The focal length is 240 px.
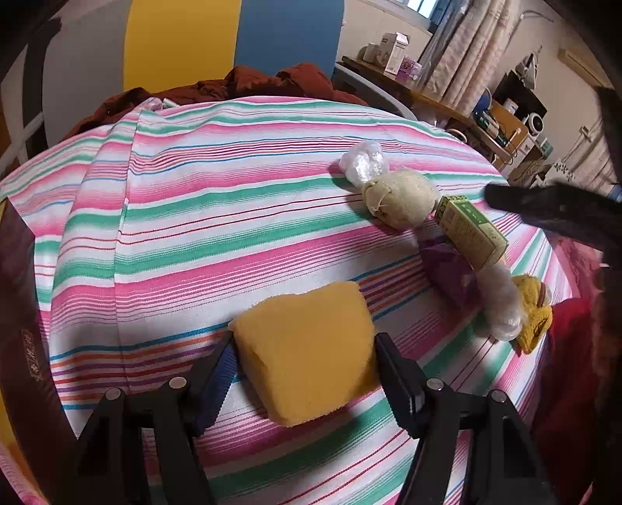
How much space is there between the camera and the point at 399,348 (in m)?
0.139

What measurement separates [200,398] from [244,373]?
0.047 m

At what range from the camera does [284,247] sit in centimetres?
15.9

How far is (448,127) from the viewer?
2.779 ft

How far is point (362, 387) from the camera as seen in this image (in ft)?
0.302

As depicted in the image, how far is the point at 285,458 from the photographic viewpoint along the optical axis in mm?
90

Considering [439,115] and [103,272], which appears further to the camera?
[439,115]

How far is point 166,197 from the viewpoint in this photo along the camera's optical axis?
0.154 metres

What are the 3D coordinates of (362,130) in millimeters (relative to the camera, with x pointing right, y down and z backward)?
(82, -203, -292)

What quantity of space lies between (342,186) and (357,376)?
0.565 feet

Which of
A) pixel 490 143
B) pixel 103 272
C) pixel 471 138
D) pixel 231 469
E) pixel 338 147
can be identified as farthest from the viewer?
pixel 471 138

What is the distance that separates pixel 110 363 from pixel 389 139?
1.306ft

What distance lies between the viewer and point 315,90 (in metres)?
0.313

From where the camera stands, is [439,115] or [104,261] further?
[439,115]

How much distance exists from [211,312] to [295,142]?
20.0 cm

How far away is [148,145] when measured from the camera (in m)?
0.176

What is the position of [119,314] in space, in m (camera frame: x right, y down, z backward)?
(-0.104, 0.024, -0.103)

